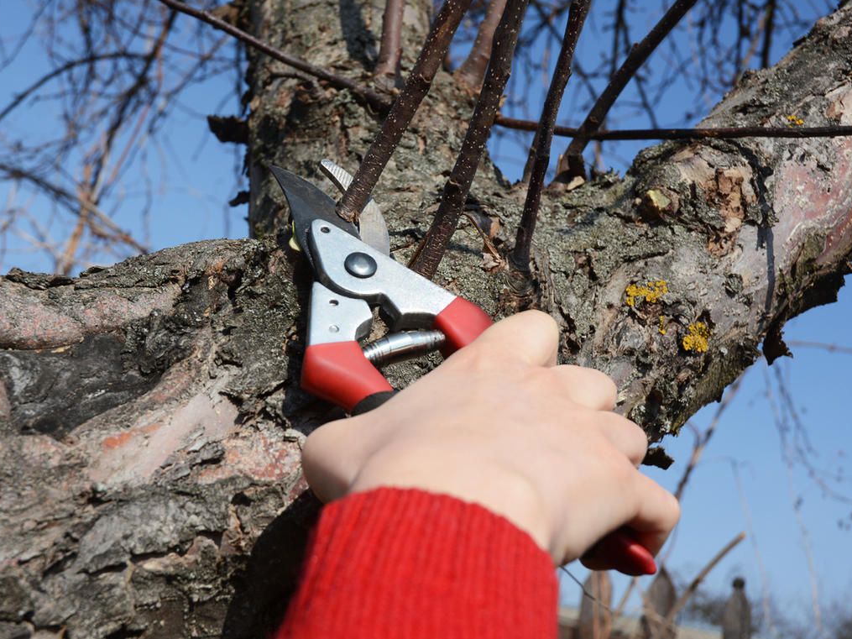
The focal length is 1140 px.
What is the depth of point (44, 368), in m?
0.392
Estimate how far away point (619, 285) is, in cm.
47.0
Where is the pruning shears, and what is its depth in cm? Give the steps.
Position in the image: (399, 306)
Edges: (272, 166), (623, 572)
Span in pixels = √((623 - 272)² + (572 - 166)²) = 537 px
Actual span ≈ 19.5 cm
Distance = focal length · actual span / span in pixels = 1140 · 19.5 / 537 = 41.4 cm
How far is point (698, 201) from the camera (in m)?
0.498
